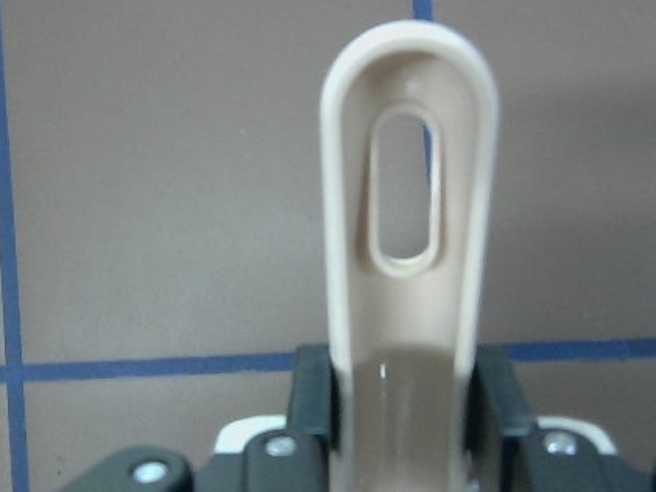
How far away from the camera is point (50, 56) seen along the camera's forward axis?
38.4 centimetres

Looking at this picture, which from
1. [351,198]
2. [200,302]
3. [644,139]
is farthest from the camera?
[200,302]

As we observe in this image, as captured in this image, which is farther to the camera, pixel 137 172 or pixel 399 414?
pixel 137 172

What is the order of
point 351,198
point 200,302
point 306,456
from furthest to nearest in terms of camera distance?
point 200,302 > point 351,198 > point 306,456

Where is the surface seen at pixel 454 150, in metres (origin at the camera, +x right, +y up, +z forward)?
(0.024, 0.018, 0.138)

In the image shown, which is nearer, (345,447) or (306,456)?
(306,456)

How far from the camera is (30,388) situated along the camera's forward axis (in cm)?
38.8

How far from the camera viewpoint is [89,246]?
1.254 feet

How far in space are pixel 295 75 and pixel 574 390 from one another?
0.21 meters

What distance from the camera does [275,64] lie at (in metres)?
0.37

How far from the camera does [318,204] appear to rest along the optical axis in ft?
1.20

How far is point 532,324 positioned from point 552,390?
0.107ft

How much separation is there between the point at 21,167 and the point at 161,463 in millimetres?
321

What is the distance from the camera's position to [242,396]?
0.37m

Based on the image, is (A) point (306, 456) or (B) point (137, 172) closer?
(A) point (306, 456)

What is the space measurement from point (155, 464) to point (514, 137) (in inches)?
11.35

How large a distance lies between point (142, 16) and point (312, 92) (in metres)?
0.10

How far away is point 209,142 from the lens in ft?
1.23

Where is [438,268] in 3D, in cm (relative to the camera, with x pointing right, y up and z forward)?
(2.3, -0.5, 14.6)

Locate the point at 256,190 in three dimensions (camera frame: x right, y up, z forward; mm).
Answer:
(-37, 28, 370)

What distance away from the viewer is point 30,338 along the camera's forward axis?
1.267 feet

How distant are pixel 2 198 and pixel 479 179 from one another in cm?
32.7

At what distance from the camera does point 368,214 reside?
0.15 m
